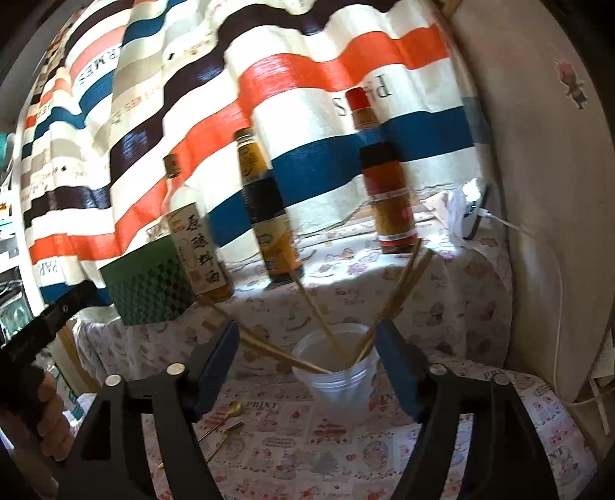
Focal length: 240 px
Q1. How far does the camera sit from the point at (203, 428)? In cm, please.
A1. 25.9 cm.

Q2. What distance is there between the point at (288, 139) and the point at (437, 130)? In cm, please.
A2. 20.3 cm.

Q3. how far is it the point at (480, 305) to the point at (168, 157)
In cm, please.
A3. 53.9 cm.

Q4. How far away does the point at (480, 305) sit from the point where this was shot? In cm, please.
A4. 28.5 cm.

Q5. The point at (119, 372) — depth? In cm, please.
A5. 45.2 cm.

Q6. closer one? the point at (463, 362) / the point at (168, 157)
A6. The point at (463, 362).

Q7. What is the Euclidean distance between the point at (463, 362) and the point at (203, 428)? In cm, please.
A7. 39.3 cm.

